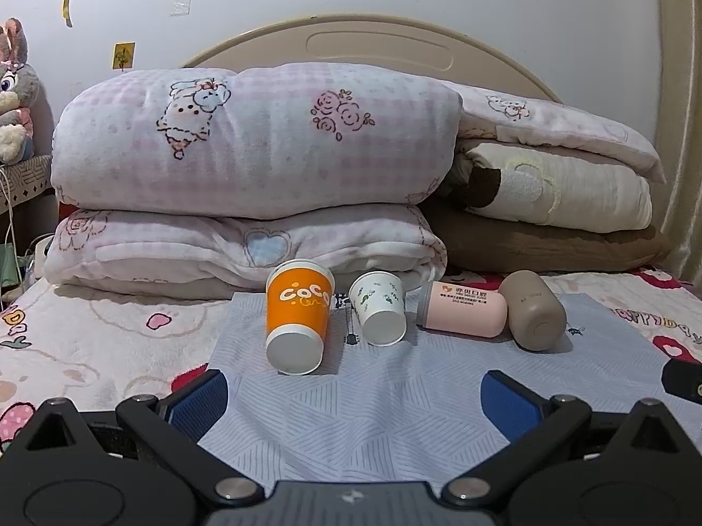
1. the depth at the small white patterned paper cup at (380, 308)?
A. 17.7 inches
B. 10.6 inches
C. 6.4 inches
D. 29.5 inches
A
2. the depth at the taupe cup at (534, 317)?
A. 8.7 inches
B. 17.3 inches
B
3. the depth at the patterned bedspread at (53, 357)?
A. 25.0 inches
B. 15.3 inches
B
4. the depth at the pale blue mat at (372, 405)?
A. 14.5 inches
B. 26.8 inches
A
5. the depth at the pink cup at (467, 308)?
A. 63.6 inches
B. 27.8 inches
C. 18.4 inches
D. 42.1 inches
C
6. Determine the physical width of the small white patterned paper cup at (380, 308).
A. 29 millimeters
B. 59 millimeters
B
